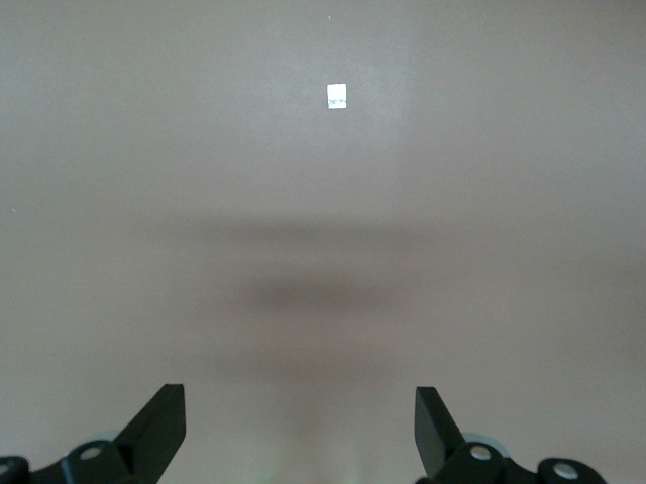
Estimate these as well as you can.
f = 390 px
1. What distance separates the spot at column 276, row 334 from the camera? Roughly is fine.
24 in.
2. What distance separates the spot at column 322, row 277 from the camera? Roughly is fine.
23 in.
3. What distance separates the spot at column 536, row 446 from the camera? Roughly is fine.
26 in.
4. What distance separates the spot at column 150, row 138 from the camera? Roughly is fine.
21 in.
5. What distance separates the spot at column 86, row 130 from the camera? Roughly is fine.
21 in.
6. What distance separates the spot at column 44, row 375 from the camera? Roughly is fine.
24 in.
